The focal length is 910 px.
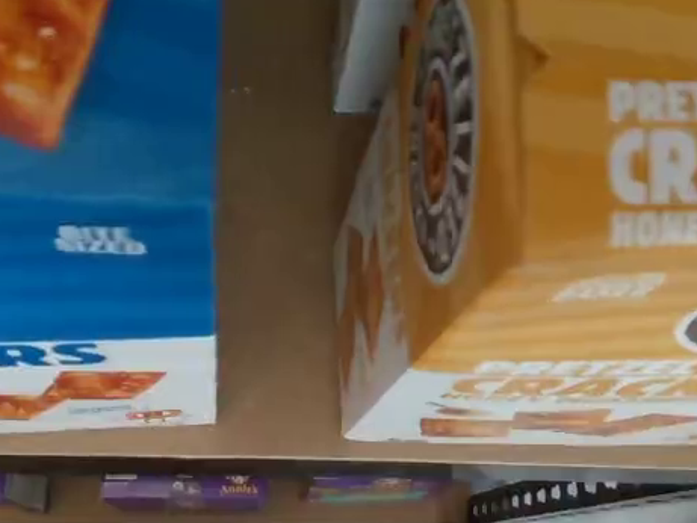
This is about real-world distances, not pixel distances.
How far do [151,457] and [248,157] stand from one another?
0.119m

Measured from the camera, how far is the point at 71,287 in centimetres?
16.0

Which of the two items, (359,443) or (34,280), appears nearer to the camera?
(34,280)

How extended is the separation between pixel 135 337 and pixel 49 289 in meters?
0.037

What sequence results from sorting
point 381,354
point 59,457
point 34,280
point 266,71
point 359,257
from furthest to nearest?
point 266,71, point 59,457, point 359,257, point 381,354, point 34,280

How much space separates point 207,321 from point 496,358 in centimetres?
6.1

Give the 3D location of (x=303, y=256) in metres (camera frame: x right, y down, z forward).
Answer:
(-0.017, -0.002, 0.345)

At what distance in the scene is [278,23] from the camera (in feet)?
1.228

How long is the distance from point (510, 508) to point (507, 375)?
652 mm

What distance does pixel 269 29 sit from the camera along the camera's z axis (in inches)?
14.68

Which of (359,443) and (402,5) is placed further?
(359,443)

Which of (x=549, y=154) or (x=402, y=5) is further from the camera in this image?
(x=402, y=5)

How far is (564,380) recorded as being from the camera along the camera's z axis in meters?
0.215

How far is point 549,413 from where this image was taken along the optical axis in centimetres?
26.3

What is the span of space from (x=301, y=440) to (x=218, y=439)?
3.0 cm

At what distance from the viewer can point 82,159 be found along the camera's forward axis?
122 mm

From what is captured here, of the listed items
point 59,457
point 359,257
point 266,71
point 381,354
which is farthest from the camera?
point 266,71

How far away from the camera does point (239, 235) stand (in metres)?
0.344

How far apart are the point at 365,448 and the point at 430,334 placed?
5.99 inches

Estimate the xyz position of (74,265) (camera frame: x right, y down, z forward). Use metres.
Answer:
(-0.045, 0.001, 0.150)

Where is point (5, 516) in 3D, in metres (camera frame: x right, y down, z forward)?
(-0.344, 0.255, 0.898)

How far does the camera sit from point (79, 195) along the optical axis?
122 millimetres

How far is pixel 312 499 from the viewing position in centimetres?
91.1
